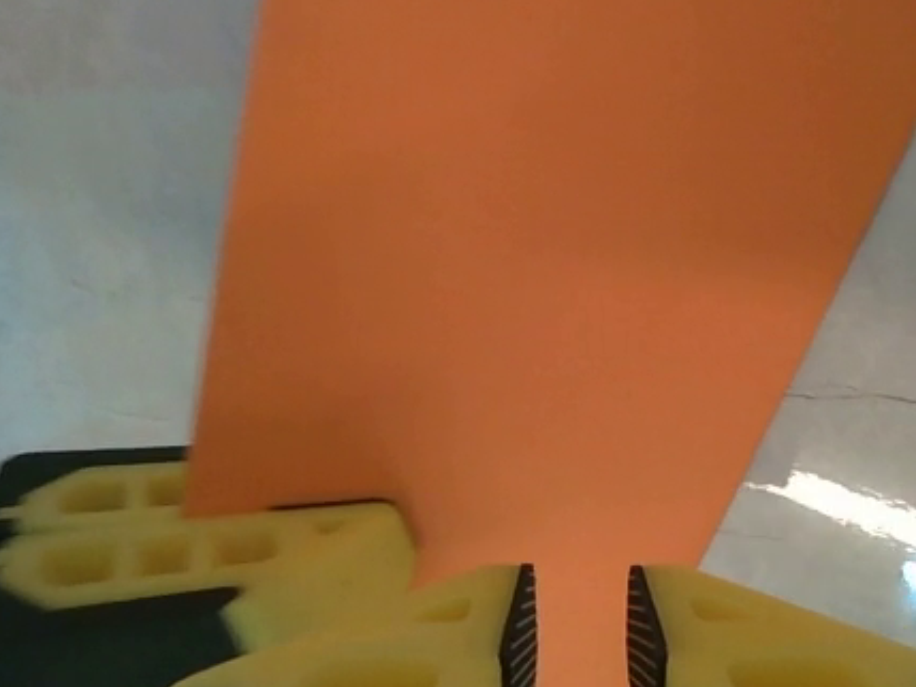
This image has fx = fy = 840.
in-plane offset from the tool axis to the orange paper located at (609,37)	Right: 0.4 cm, up: 5.2 cm
remaining stroke from the fingertips to the orange paper	5.6 cm
